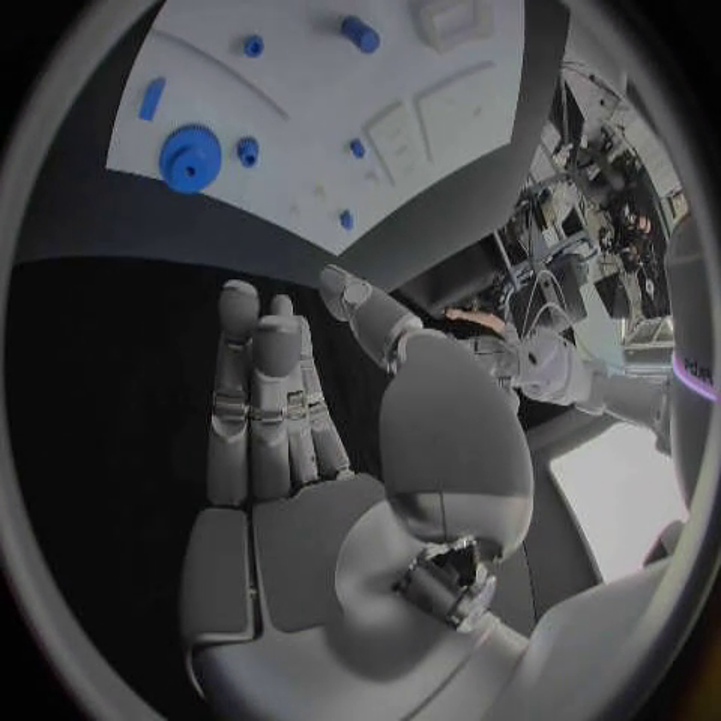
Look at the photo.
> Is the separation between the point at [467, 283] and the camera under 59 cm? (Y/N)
N
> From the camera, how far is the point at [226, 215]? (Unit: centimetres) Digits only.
20.4
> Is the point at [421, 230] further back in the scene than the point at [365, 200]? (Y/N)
Y
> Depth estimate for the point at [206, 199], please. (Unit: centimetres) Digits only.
16.7
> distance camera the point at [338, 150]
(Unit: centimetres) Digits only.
18.9
